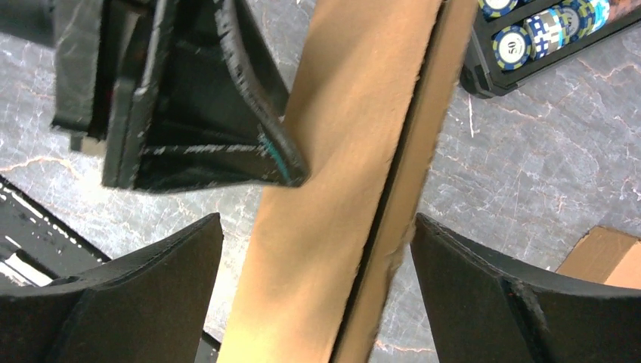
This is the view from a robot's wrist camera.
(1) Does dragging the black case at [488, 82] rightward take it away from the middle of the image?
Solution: yes
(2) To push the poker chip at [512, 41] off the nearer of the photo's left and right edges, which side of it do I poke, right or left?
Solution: left
